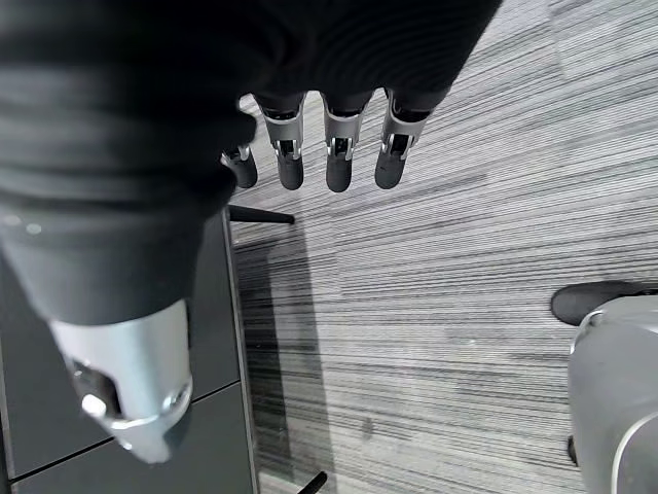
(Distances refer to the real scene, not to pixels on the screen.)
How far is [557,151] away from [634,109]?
0.100m

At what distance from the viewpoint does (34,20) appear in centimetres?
4.5

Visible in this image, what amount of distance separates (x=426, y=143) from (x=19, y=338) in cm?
67.2

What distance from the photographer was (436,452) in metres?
0.627

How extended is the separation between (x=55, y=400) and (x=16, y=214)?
1.462 ft

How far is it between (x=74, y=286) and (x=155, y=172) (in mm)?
26

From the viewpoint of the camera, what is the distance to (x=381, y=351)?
690mm

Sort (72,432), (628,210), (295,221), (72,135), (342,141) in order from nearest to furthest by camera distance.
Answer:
1. (72,135)
2. (342,141)
3. (72,432)
4. (628,210)
5. (295,221)

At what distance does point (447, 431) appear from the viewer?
612 mm

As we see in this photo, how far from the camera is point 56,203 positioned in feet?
0.181

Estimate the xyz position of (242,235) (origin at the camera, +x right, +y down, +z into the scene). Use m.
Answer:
(-0.205, -0.076, 0.939)

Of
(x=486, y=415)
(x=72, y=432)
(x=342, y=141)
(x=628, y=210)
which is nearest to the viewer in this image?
(x=342, y=141)

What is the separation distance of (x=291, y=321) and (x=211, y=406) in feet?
1.095

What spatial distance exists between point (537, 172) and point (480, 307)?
0.236 meters

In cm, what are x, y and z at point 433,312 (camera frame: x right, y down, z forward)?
(23.0, 9.7, 62.0)

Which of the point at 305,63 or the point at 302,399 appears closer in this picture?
the point at 305,63

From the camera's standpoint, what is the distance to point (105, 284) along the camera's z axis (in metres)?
0.062

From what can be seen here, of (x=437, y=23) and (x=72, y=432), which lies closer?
(x=437, y=23)

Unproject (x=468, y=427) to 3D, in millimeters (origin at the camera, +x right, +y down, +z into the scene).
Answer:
(283, 302, 591)

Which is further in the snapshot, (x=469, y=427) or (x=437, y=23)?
(x=469, y=427)

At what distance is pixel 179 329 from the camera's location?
78mm

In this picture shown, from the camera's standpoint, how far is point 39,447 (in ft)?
1.190

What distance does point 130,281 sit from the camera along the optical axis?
65 millimetres
